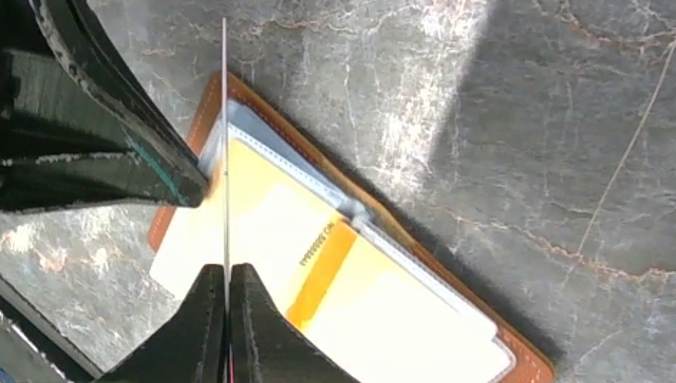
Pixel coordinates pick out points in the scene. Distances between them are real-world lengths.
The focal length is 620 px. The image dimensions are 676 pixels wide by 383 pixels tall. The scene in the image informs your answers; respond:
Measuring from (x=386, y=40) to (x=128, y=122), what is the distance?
8.6 centimetres

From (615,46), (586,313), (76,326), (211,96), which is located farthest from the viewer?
(76,326)

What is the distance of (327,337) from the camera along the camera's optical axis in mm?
245

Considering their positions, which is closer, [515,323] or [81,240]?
[515,323]

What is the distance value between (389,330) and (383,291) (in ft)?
0.05

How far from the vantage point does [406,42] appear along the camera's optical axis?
0.20m

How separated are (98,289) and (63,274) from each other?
1.35 inches

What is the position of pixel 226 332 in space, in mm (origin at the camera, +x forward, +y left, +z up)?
(100, 19, -23)

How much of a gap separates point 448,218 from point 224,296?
0.356 feet

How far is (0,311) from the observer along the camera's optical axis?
1.372 ft

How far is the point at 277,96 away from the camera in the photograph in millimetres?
231

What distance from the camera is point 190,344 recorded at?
0.297ft

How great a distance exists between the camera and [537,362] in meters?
0.21

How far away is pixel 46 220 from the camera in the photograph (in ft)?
1.14

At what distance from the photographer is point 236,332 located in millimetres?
99

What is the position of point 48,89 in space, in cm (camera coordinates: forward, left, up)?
(17.7, 8.8, 3.1)

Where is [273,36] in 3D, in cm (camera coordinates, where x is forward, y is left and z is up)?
(22.5, 2.4, 5.6)

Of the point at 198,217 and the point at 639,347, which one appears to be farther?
the point at 198,217

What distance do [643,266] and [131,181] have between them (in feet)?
0.52

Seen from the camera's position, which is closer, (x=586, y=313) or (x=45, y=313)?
(x=586, y=313)

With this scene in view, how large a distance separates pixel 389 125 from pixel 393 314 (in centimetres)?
6.8

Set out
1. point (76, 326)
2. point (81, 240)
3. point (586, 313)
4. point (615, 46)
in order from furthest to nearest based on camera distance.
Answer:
point (76, 326)
point (81, 240)
point (586, 313)
point (615, 46)

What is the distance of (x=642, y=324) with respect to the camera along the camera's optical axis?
187 mm
